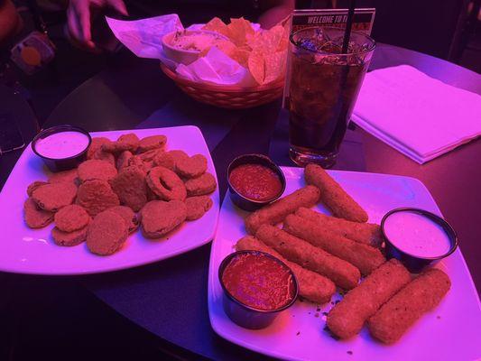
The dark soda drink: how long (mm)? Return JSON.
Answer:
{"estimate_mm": 130}
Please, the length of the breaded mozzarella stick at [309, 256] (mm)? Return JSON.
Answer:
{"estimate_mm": 93}
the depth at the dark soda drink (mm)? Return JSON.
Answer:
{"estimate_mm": 497}
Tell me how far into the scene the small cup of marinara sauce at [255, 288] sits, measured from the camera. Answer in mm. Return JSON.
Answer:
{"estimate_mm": 391}
